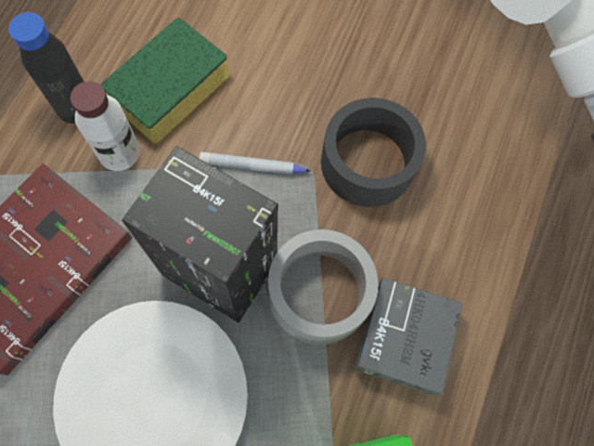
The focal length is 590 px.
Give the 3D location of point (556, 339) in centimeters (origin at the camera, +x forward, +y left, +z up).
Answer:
(131.2, -56.3, -25.4)

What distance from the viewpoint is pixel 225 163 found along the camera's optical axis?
59.7 cm

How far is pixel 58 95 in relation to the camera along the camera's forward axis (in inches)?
22.22

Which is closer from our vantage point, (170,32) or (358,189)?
(358,189)

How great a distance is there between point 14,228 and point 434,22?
0.503 meters

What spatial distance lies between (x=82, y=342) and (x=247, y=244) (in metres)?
0.219

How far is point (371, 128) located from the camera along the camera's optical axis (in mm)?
623

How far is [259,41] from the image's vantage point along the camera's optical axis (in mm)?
660

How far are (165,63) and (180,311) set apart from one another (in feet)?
0.840

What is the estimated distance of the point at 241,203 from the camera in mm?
420

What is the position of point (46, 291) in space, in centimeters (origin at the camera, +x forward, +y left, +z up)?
(53.6, 23.3, -6.4)

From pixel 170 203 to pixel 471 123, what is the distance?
14.25 inches

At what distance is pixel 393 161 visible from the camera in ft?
2.023

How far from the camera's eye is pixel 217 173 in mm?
427

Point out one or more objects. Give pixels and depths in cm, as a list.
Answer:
- bottle (104, 126): 52.3 cm
- plate (151, 381): 53.0 cm

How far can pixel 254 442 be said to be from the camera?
520mm
